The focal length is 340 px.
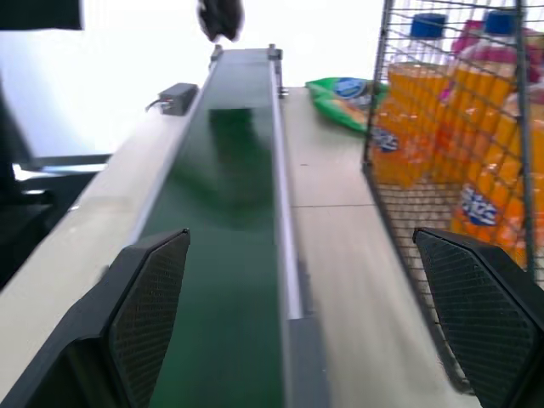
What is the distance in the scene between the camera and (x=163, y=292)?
80 mm

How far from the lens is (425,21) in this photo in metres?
0.274

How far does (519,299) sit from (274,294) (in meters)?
0.116

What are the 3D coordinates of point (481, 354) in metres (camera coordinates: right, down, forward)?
(0.045, 0.032, 0.071)

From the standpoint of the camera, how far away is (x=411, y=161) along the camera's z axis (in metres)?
0.330

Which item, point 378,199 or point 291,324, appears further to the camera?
point 378,199

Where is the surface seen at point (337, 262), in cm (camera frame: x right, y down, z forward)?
(5.4, 4.7, 27.8)

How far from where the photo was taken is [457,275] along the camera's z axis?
0.264 feet

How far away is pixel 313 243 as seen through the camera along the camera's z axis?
295 mm

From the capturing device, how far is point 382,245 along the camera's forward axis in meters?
0.293

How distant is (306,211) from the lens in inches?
13.05

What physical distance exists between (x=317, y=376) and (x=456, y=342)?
0.217 ft

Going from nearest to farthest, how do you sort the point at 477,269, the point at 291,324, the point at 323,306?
the point at 477,269 < the point at 291,324 < the point at 323,306

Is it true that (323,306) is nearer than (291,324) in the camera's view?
No

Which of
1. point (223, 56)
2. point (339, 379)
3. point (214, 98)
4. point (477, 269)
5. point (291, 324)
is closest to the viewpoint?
point (477, 269)

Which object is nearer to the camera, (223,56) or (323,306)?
(323,306)

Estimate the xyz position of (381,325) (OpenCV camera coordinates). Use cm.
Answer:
(7.6, 8.4, 23.1)

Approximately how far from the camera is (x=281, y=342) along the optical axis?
144 millimetres

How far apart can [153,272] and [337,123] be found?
46.4cm

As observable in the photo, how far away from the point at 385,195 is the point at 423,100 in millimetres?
101

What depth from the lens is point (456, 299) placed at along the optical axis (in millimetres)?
81

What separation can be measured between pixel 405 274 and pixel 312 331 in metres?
0.148

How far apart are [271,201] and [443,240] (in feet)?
0.493
